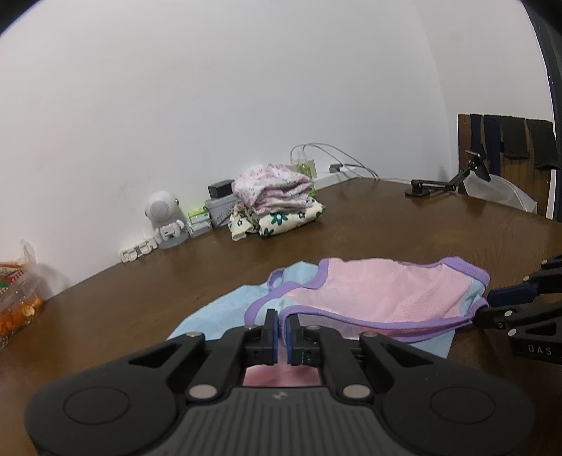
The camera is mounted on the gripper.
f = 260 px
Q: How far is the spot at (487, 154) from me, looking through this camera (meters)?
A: Approximately 0.651 m.
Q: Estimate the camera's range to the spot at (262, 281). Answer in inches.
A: Somewhere near 13.8 in.
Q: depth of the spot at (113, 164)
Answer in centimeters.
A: The spot at (113, 164) sits about 51.9 cm away.
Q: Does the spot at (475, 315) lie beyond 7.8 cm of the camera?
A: yes
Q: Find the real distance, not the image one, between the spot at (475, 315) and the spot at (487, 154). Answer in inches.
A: Roughly 32.4 in in a straight line.
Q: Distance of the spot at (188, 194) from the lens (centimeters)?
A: About 62.9 cm.
